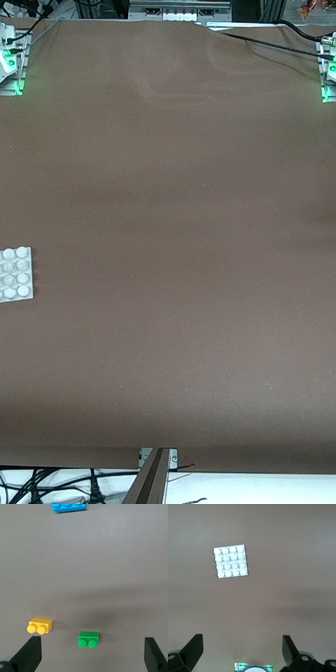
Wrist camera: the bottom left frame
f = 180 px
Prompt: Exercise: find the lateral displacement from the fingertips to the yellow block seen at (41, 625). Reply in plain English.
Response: 18.7 centimeters left, more or less.

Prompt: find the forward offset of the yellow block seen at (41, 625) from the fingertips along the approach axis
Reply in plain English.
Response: 36.6 centimeters.

